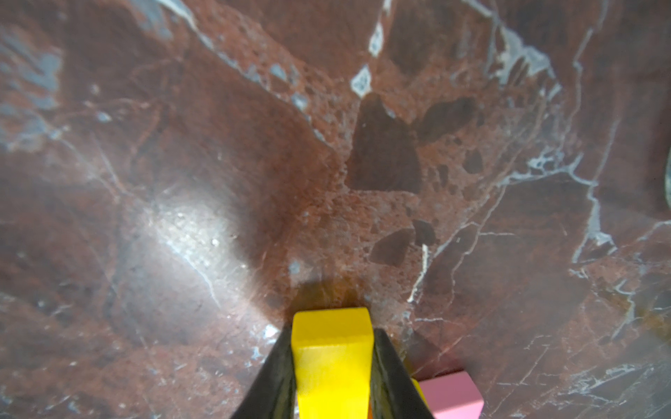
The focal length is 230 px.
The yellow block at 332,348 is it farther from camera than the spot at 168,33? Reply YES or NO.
YES
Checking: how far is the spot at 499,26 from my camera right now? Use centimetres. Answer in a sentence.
From where the picture was taken, the spot at 499,26 is about 6.3 centimetres away.
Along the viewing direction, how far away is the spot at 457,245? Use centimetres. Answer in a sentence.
Looking through the camera, the spot at 457,245 is about 9.2 centimetres away.
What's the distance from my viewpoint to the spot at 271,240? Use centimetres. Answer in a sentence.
Relative to the camera, the spot at 271,240 sits at a depth of 7.8 centimetres.
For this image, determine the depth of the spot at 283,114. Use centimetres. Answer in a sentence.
The spot at 283,114 has a depth from the camera of 6.3 centimetres.
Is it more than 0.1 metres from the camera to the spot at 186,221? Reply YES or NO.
NO
